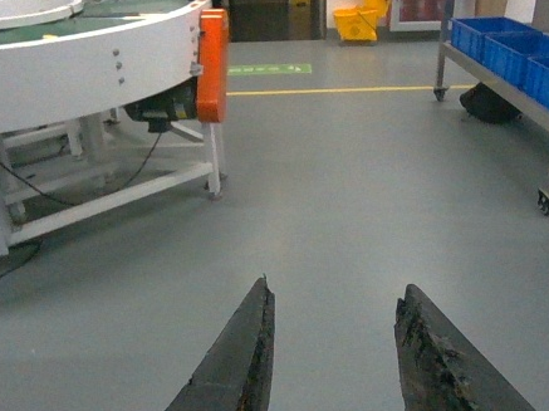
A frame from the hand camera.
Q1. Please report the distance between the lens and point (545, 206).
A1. approx. 2.05 meters

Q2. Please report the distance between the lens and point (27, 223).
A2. approx. 1.85 meters

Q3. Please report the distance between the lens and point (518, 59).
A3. approx. 2.26 meters

